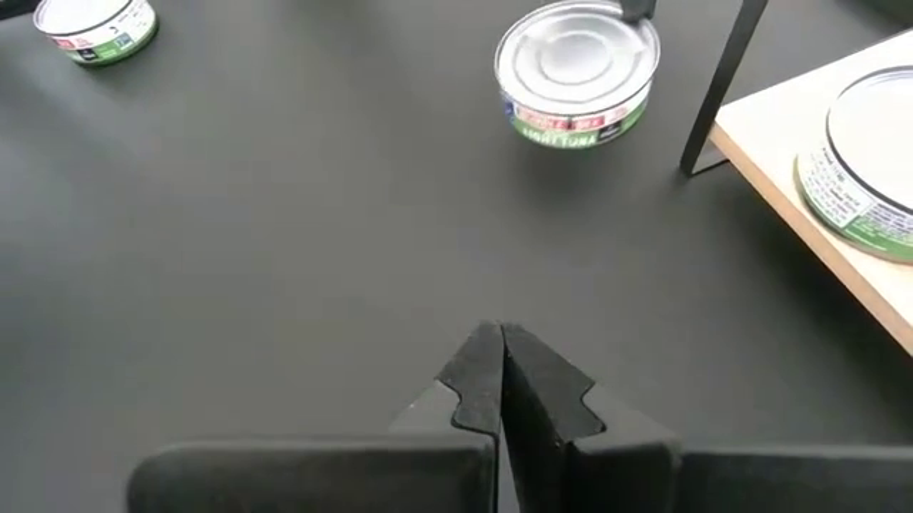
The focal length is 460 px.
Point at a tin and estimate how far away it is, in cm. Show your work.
Location: (575, 57)
Opposite edges: (495, 74), (652, 74)
Size in the image = 652 - 495 = 157 px
True size ≈ 8.2 cm
Distance = focal length × true size / size in the image = 460 × 8.2 / 157 = 24.0 cm
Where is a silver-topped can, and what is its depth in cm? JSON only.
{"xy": [853, 170], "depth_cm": 18.5}
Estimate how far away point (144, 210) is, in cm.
31.8
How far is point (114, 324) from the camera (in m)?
0.278
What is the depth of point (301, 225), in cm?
29.8
